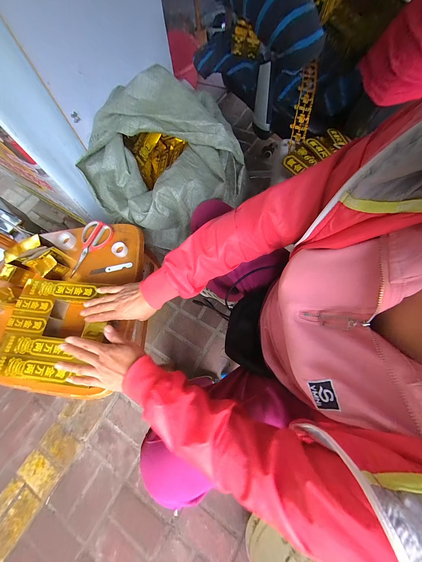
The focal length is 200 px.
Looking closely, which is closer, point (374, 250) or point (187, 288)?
point (374, 250)

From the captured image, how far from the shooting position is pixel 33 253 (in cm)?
49.7

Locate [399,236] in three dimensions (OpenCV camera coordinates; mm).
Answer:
(157, -37, 169)

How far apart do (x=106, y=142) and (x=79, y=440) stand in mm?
1006

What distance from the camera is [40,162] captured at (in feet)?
1.909

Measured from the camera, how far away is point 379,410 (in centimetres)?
16.8

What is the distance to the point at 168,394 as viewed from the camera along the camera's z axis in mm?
299

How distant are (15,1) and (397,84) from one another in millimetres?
1398

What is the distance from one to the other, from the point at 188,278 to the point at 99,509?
874mm

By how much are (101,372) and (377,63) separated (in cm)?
78.0

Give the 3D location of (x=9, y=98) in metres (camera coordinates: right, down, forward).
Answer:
(-0.475, -0.431, 0.479)

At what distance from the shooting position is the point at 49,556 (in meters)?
0.626

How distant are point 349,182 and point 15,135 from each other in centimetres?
75.4

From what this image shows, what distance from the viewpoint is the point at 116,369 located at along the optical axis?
0.346m

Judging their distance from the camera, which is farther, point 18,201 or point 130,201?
point 18,201

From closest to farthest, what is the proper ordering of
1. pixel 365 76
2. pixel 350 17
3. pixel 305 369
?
pixel 305 369
pixel 365 76
pixel 350 17

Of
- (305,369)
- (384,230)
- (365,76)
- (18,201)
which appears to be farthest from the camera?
(18,201)

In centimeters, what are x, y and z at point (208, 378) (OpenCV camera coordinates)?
(-0.8, 35.3, 73.5)

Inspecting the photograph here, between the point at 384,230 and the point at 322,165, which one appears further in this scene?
the point at 322,165

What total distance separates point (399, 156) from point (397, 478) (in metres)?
0.225

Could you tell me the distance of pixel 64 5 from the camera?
0.790 m

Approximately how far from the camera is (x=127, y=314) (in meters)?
0.407

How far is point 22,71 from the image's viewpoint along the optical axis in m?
0.475
